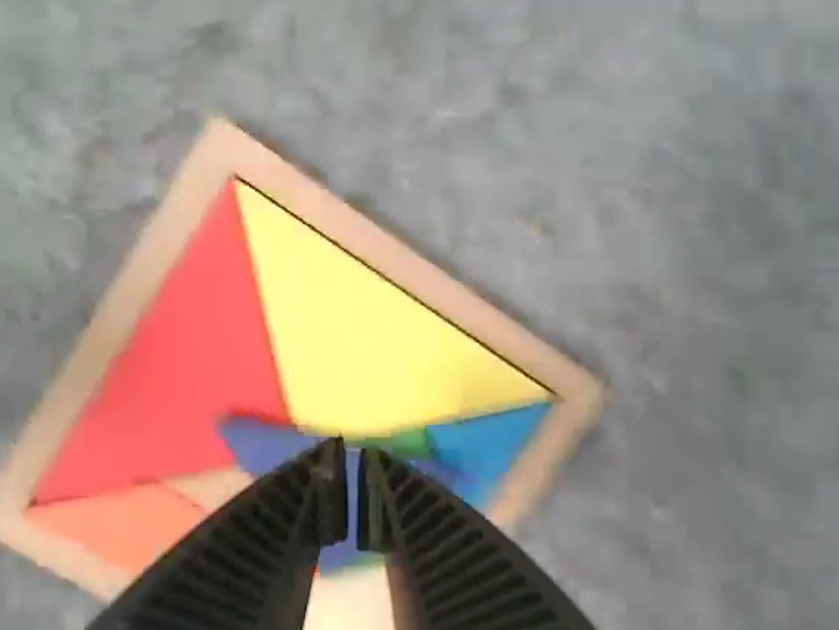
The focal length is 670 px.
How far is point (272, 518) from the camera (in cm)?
10.5
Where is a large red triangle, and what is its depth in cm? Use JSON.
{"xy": [195, 362], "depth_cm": 17.7}
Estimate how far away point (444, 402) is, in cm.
18.4
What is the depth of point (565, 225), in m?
0.186
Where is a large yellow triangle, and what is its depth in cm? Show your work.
Location: (369, 362)
Edge pixels: (298, 425), (395, 286)
Apparent span = sqrt((395 - 298)^2 + (425 - 286)^2) = 169 px
True span: about 4.6 cm
Depth = focal length * true span / apparent span = 670 * 4.6 / 169 = 18.2 cm
